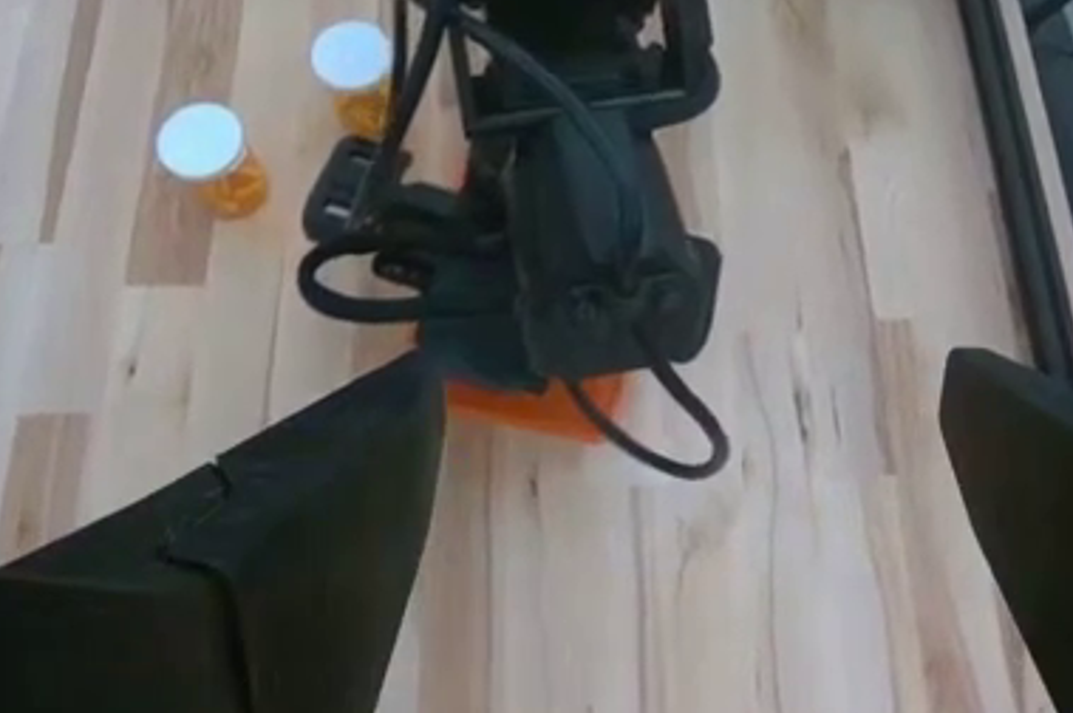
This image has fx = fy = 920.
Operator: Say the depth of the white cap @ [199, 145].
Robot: 19.3 inches
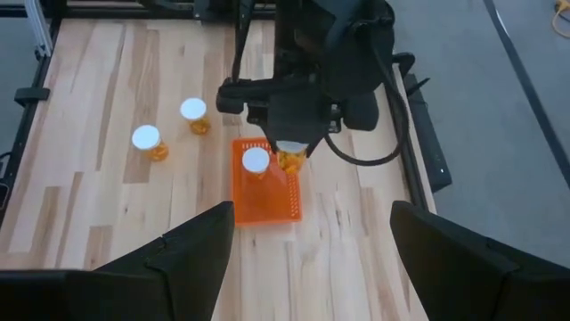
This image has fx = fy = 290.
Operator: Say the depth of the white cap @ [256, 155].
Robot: 19.2 inches
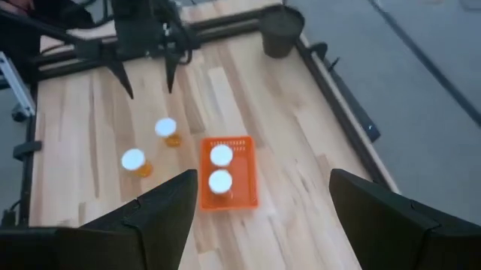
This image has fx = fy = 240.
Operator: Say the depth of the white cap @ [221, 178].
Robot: 18.5 inches
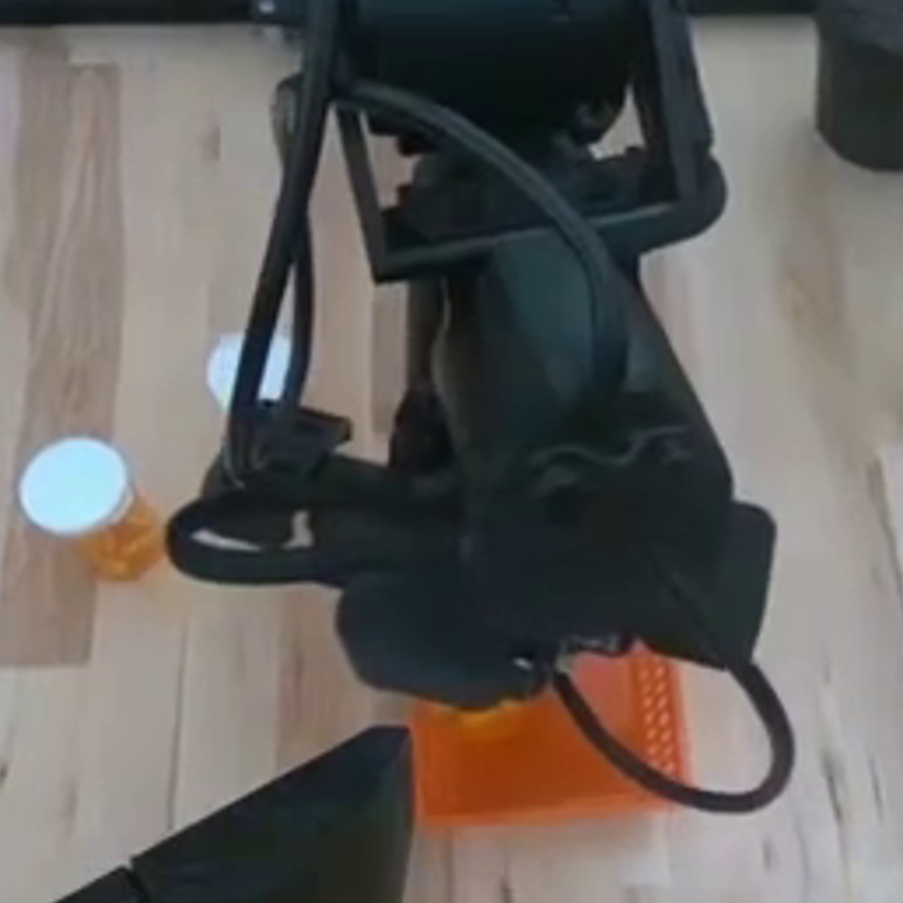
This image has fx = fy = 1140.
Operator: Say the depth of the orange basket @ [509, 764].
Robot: 20.5 inches
